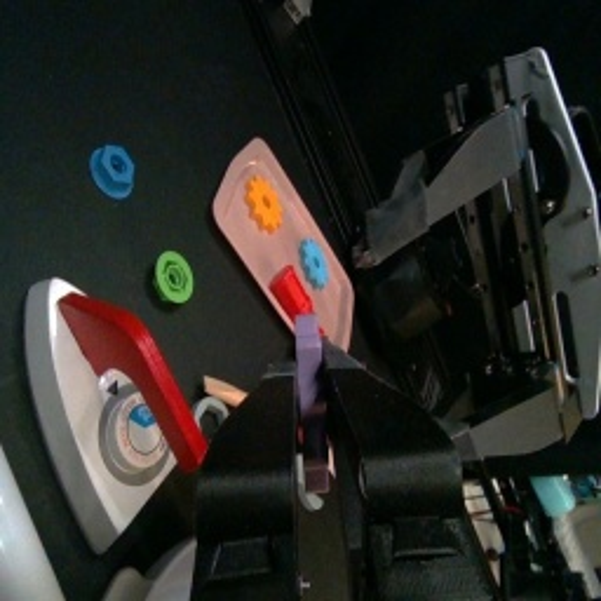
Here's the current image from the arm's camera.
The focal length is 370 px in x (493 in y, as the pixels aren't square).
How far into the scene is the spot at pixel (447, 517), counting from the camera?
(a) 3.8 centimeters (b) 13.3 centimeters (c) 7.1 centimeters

(c)

